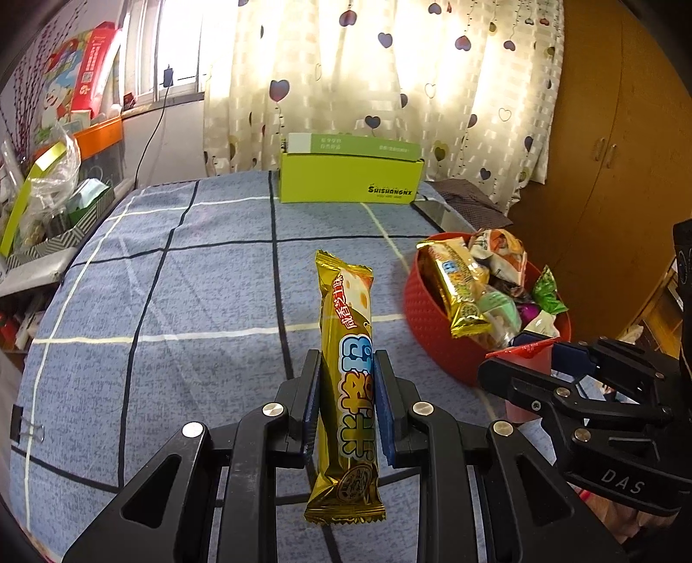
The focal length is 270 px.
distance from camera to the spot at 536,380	91 millimetres
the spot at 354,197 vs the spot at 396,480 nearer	the spot at 396,480
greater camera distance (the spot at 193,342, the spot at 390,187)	the spot at 390,187
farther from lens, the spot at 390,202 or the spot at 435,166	the spot at 435,166
